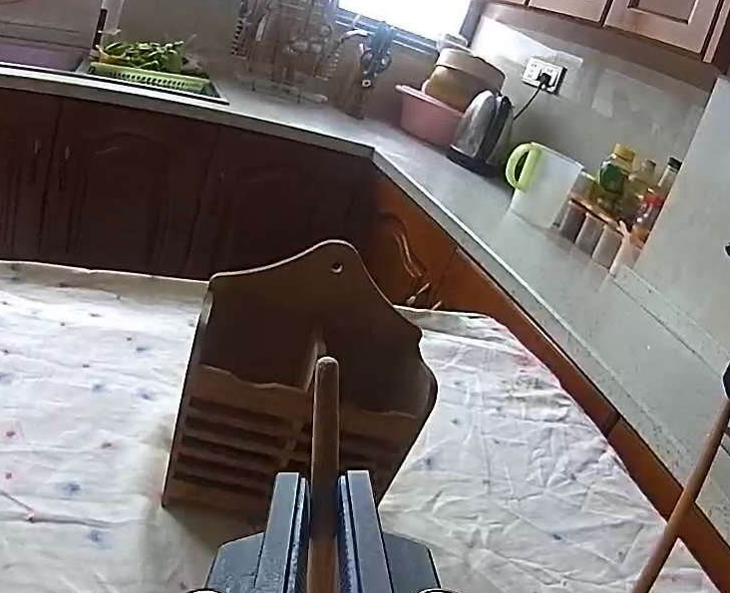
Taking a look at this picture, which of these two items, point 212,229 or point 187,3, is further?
point 187,3

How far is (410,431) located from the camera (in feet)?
1.216

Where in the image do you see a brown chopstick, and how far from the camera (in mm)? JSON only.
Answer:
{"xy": [323, 439], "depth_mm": 131}

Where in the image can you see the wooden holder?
(306, 379)

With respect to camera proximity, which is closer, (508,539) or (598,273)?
(508,539)

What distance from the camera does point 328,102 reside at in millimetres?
1748

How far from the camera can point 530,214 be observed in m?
1.310

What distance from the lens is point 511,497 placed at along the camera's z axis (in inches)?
20.47

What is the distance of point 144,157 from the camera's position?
126.8cm

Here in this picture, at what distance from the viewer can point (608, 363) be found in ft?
2.455

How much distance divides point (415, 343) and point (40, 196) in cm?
114.0

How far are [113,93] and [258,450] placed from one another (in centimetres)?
105.7

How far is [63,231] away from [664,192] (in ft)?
4.465

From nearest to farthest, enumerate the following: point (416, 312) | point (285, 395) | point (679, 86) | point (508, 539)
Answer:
point (285, 395), point (508, 539), point (416, 312), point (679, 86)

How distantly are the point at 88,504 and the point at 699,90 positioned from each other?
4.762ft

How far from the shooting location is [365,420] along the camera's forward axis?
36.3 centimetres

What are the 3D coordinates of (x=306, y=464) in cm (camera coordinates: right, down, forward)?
(-3.6, 10.5, 37.4)

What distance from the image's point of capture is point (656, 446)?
25.00 inches

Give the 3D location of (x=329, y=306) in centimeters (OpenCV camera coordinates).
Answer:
(-2.3, 0.6, 39.5)
